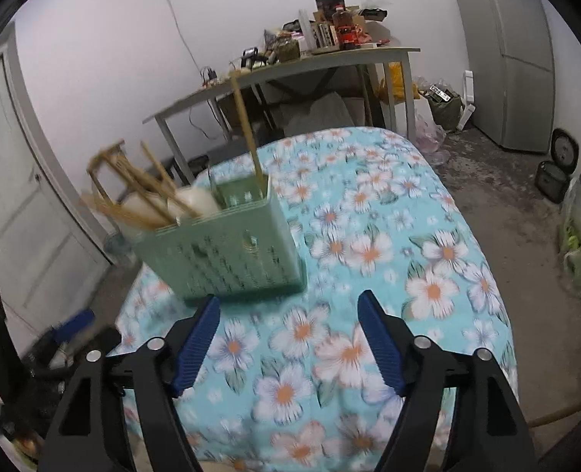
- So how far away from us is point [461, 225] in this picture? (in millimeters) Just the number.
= 279
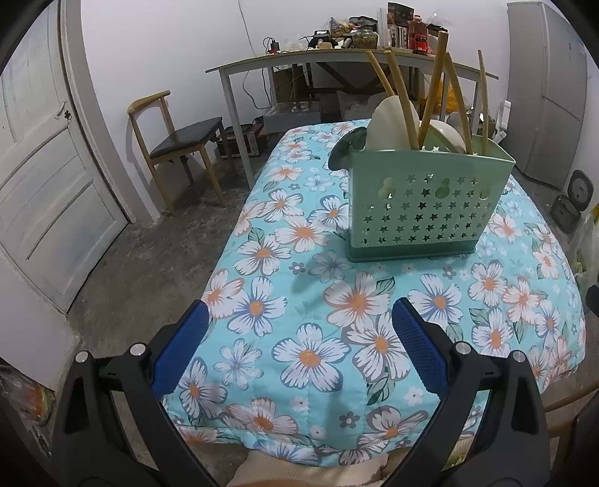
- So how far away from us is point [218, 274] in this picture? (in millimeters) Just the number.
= 273
